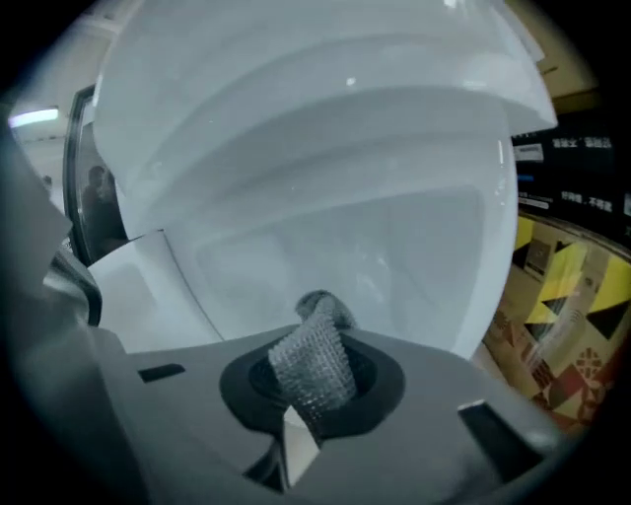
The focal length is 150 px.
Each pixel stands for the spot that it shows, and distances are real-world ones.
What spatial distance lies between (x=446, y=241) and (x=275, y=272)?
0.344 meters

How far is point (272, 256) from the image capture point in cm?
29.6

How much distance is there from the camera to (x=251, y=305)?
0.343m

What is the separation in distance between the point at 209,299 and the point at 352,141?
1.681 feet

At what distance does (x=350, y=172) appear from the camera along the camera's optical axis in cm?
22.1

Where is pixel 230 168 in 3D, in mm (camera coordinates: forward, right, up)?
(247, -173, 167)

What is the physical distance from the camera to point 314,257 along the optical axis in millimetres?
281

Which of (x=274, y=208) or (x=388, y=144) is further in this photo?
(x=274, y=208)

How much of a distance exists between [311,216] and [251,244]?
140 millimetres

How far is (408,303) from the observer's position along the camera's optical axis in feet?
0.909

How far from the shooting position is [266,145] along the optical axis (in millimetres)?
224

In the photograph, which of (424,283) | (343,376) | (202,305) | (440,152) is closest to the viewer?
(343,376)

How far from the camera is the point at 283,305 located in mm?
325

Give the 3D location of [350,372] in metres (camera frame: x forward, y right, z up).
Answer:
(0.067, 0.018, -0.065)

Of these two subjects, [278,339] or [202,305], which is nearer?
[278,339]

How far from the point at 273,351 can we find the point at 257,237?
258 mm

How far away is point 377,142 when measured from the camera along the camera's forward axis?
0.196 m

